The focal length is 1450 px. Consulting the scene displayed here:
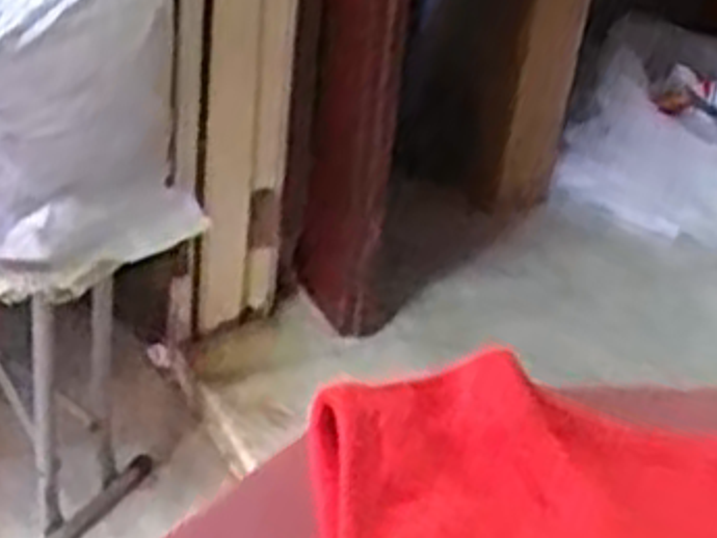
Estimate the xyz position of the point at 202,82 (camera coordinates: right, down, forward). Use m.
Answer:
(-0.179, -0.214, 1.654)

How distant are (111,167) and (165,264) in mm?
318

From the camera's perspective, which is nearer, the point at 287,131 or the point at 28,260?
the point at 28,260

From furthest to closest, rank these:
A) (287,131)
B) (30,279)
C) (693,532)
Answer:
(287,131), (30,279), (693,532)

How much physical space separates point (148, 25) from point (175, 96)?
5.23 inches

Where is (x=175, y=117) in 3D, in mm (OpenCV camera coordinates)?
(-204, -169, 1607)

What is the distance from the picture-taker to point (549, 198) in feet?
8.19

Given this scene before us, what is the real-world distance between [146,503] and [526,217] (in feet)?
3.38

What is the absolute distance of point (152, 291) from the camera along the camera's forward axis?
180.3 cm

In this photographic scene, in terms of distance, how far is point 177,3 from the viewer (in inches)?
61.35

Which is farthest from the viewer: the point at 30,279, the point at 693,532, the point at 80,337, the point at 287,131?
the point at 287,131

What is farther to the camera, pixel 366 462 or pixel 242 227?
pixel 242 227

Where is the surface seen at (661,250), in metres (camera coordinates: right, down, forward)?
(0.459, -0.029, 2.227)

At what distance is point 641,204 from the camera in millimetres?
2221

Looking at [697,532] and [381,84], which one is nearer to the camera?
[697,532]

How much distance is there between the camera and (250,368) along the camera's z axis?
1.96 m

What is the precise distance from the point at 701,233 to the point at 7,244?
1.12 meters

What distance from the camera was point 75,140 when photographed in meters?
1.39

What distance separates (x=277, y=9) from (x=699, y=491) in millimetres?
1193

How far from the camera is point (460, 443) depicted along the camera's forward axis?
0.57 meters

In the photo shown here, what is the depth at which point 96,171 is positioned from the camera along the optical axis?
1441 millimetres

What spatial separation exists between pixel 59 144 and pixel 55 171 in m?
0.03

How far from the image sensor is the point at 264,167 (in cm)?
182.9
